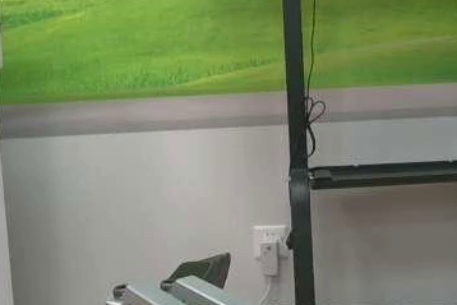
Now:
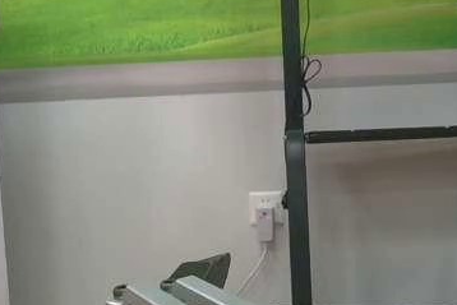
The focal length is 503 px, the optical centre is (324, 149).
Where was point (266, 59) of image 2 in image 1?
[269, 93]
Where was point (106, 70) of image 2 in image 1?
[110, 105]
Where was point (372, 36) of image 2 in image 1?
[375, 70]
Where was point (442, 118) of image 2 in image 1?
[446, 152]
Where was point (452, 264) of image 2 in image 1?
[456, 296]
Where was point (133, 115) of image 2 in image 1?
[137, 150]
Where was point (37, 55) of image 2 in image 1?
[42, 90]
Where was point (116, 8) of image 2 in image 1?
[120, 43]
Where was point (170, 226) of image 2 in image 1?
[175, 259]
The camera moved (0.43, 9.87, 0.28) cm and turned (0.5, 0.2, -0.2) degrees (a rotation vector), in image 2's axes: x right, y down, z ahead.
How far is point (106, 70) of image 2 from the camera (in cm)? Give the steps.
Match in image 1: (110, 105)
Lens distortion: small
Corrected for the turn = (110, 105) rotated by (-0.5, -0.2, 0.2) degrees = (108, 109)
Disparity in y = 109 − 70 = 39 px
Pixels from centre = 109 − 149 = -40 px
Depth = (focal length × move down − pixels from centre × move ahead) ÷ disparity = (503 × 9.87 − (-40) × 0.28) ÷ 39 = (4964.61 − (-11.2)) ÷ 39 = 4975.81 ÷ 39 = 127.6 cm
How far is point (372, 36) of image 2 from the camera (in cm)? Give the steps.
Match in image 1: (375, 70)
Lens distortion: small
Corrected for the turn = (375, 70) rotated by (-0.5, -0.2, 0.2) degrees = (373, 75)
Disparity in y = 75 − 36 = 39 px
Pixels from centre = 75 − 149 = -74 px
Depth = (focal length × move down − pixels from centre × move ahead) ÷ disparity = (503 × 9.87 − (-74) × 0.28) ÷ 39 = (4964.61 − (-20.72)) ÷ 39 = 4985.33 ÷ 39 = 127.8 cm
